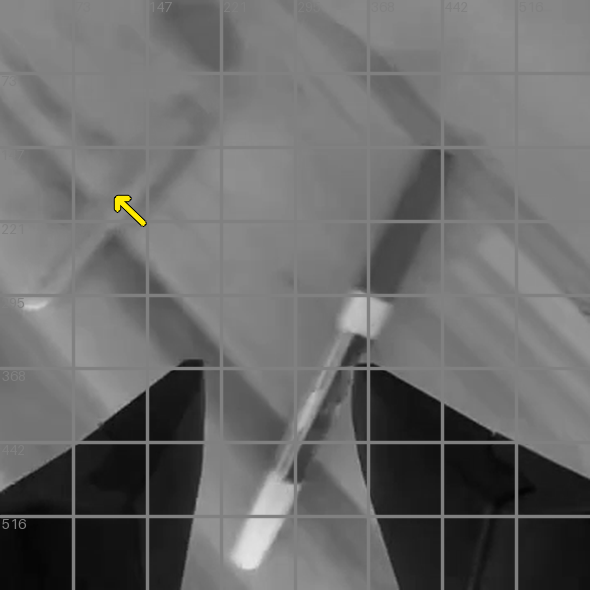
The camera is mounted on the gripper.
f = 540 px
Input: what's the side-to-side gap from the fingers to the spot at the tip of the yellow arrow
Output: left by 0.050 meters
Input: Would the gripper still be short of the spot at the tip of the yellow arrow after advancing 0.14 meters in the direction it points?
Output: no
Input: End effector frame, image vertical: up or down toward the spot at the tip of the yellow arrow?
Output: up
